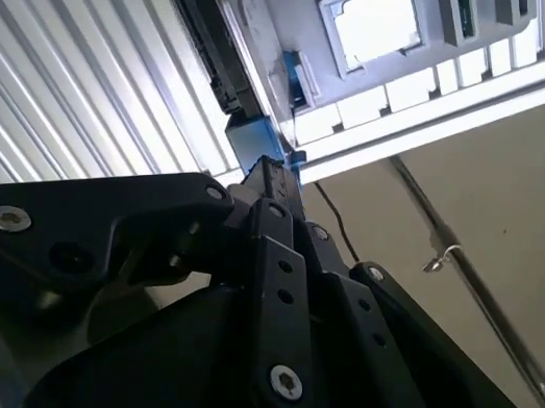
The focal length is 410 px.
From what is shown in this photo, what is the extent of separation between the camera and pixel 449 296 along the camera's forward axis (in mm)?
1418

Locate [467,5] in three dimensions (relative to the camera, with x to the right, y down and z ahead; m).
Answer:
(0.126, -0.128, 0.266)

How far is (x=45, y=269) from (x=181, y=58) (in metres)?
0.270

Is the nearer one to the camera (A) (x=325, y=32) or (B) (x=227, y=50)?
(B) (x=227, y=50)

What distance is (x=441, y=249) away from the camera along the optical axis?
0.512 meters

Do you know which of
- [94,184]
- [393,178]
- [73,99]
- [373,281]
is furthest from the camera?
[393,178]

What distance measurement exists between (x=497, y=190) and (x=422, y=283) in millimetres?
398

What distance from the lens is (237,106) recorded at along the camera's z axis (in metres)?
0.167

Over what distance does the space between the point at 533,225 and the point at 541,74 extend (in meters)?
1.204

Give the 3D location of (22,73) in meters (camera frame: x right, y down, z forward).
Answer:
(-0.195, -0.102, 0.311)

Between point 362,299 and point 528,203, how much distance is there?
4.673ft

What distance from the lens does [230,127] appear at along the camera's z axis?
17.0 cm

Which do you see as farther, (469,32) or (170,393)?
(469,32)

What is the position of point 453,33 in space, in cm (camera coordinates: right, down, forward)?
(12.2, -11.5, 27.9)

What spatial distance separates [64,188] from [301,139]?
0.275 m

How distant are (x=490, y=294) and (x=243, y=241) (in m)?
0.410

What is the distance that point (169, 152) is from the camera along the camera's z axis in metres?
0.349

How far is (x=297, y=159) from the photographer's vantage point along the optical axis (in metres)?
0.183

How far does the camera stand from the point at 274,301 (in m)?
0.081

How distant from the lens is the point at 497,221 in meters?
1.322

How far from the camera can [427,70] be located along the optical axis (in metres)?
0.312

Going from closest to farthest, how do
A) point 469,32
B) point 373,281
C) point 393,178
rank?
1. point 373,281
2. point 469,32
3. point 393,178

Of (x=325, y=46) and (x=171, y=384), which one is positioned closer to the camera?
(x=171, y=384)
